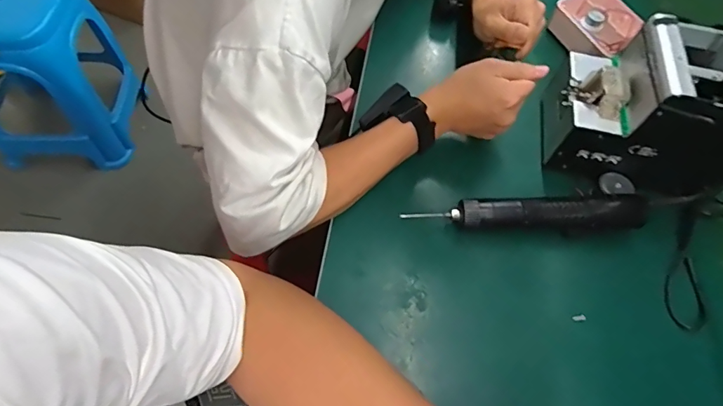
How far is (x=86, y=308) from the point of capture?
0.206 m

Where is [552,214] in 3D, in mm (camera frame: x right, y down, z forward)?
(203, 12, 467)

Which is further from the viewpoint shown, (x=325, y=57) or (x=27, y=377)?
(x=325, y=57)

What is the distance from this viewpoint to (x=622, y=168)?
1.654ft

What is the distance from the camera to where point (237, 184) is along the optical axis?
382 millimetres

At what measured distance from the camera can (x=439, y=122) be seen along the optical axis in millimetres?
479

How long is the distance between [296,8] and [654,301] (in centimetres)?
45.5

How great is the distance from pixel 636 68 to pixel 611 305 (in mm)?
263

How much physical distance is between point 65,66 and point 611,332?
132.2 cm

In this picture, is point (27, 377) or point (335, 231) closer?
point (27, 377)

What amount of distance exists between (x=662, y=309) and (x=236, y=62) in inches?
18.97

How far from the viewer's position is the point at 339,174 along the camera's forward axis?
0.444 metres

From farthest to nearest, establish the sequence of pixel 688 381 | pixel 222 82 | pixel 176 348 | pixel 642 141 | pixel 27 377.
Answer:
pixel 642 141
pixel 688 381
pixel 222 82
pixel 176 348
pixel 27 377

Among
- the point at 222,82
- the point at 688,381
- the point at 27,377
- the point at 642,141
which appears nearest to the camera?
the point at 27,377

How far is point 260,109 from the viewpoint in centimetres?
35.2

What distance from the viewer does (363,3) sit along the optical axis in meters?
0.565

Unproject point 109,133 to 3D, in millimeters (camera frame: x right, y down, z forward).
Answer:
(-759, -210, 1256)

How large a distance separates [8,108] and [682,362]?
2.005 meters

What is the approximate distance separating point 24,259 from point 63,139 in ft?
4.000

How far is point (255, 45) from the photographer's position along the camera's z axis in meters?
0.327

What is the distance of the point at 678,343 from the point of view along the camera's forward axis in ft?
1.449

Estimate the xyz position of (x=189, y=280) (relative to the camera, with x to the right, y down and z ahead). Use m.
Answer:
(-0.124, 0.055, 0.302)

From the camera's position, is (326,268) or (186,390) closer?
(186,390)
